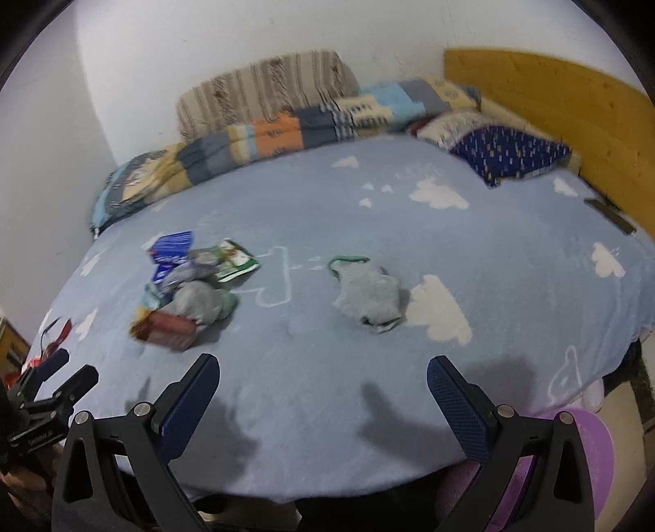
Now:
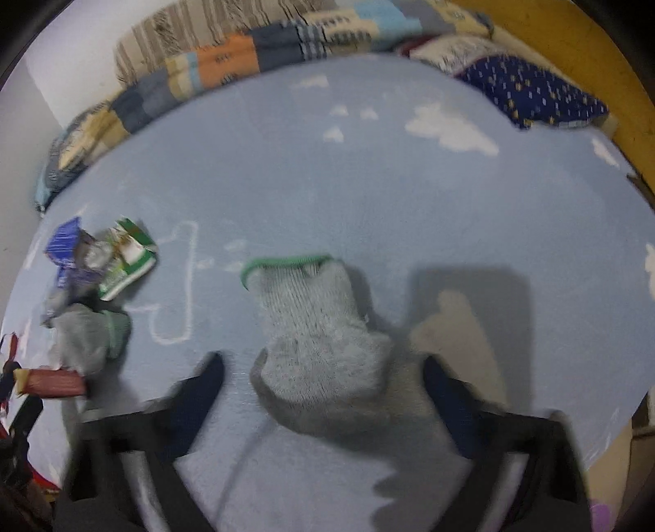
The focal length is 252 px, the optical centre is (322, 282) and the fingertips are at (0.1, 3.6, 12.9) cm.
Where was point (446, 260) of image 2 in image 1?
[429, 262]
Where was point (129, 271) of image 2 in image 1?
[240, 268]
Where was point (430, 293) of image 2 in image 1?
[420, 276]
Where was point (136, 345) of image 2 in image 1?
[243, 310]
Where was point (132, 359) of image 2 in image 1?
[239, 317]
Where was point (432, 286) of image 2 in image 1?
[421, 273]
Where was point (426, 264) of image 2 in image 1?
[421, 266]
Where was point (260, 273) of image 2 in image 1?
[338, 262]
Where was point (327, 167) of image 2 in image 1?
[363, 221]
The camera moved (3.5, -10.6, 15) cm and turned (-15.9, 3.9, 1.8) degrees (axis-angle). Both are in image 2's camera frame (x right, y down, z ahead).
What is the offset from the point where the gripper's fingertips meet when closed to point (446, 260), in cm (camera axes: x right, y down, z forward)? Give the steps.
Match in image 1: (429, 262)
Lens distortion: small
With the camera's turn undone = (429, 262) rotated by (15.9, -3.9, -1.8) degrees = (414, 186)
Disparity in y = 186 - 260 = -74 px
Pixels from centre = 186 - 282 = -96 px
Depth = (focal length · move down - pixels from centre · move ahead) / disparity = (252 · (-10.6) - (-96) · 15) / (-74) = (-2671.2 - (-1440)) / (-74) = -1231.2 / (-74) = 16.6 cm
Right of the camera ≈ 9.0 cm
Down from the camera ≈ -1.6 cm
Offset = (right, down, depth) - fingertips = (9.0, -1.6, 16.6) - (0.1, 3.6, 12.9) = (8.9, -5.2, 3.7) cm
Between the fingers? no
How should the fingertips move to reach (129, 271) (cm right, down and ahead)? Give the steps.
Match in image 1: (240, 268)
Lens distortion: too large to triangulate
Estimated depth ≈ 19.5 cm
Right of the camera ≈ -19.1 cm
Down from the camera ≈ -1.1 cm
Offset = (right, down, depth) - fingertips = (-19.1, -1.1, 19.5) - (0.1, 3.6, 12.9) = (-19.2, -4.7, 6.6) cm
Between the fingers? no
